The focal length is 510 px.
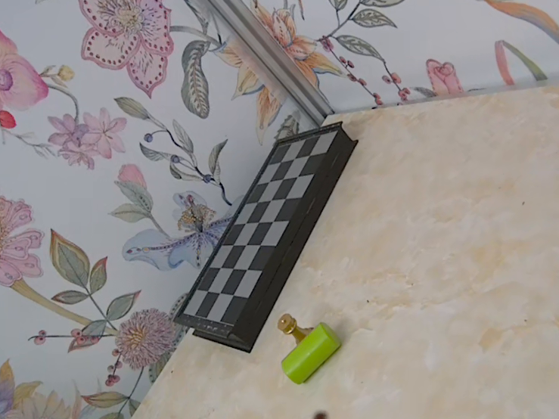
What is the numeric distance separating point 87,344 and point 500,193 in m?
0.597

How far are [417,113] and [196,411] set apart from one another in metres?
0.446

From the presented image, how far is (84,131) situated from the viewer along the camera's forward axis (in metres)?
0.735

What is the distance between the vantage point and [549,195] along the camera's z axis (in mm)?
420

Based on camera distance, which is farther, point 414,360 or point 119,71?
point 119,71

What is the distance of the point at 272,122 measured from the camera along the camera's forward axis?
87.5 centimetres

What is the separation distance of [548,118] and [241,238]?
411 millimetres

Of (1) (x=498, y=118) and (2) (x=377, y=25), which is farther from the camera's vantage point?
(2) (x=377, y=25)

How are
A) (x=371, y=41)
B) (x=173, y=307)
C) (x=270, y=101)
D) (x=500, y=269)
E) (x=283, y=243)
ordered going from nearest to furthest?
(x=500, y=269), (x=283, y=243), (x=371, y=41), (x=173, y=307), (x=270, y=101)

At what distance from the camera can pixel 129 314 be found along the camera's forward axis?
2.541 feet

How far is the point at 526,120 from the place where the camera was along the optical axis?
498 millimetres

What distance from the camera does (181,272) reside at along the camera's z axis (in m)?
0.811

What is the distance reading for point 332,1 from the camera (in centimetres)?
67.5

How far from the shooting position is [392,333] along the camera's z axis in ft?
1.492

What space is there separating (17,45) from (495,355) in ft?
2.156

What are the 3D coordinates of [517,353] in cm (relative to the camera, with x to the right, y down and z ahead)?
(17.6, 9.9, 35.2)

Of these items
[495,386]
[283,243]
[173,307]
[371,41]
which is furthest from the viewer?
[173,307]

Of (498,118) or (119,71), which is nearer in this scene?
(498,118)

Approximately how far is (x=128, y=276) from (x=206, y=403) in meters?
0.250

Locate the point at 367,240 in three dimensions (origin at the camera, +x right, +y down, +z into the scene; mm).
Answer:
(101, 35, 570)

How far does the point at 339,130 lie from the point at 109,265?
1.240 feet

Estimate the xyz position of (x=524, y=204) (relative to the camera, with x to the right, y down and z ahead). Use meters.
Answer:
(0.217, -0.003, 0.435)

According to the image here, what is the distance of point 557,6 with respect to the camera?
1.552ft
